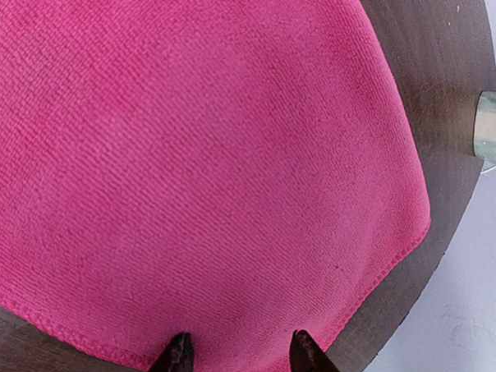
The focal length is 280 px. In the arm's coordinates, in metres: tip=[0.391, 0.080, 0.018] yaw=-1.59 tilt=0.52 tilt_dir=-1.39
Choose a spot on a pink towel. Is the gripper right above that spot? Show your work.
Pink towel: at (195, 167)
Going straight down, the gripper lands at: (233, 334)
Offset right in the image ≈ -0.009 m
Offset up in the image ≈ 0.065 m
Image right, in the arm's axes = (cos(yaw), sin(yaw)) = (cos(-1.59), sin(-1.59)) = (-0.019, -1.000)
Image up, in the arm's axes = (-sin(yaw), cos(yaw)) = (1.000, -0.019)
Move = offset right · image right + offset up · image up = -0.009 · (-0.019, -1.000) + 0.065 · (1.000, -0.019) = (0.065, 0.008) m
New position = tip + move = (0.391, 0.080) + (0.065, 0.008) = (0.456, 0.088) m
Length of the move = √(0.065² + 0.008²) = 0.065 m
Lined up (within 0.02 m)? 0.065 ≥ 0.02, so no
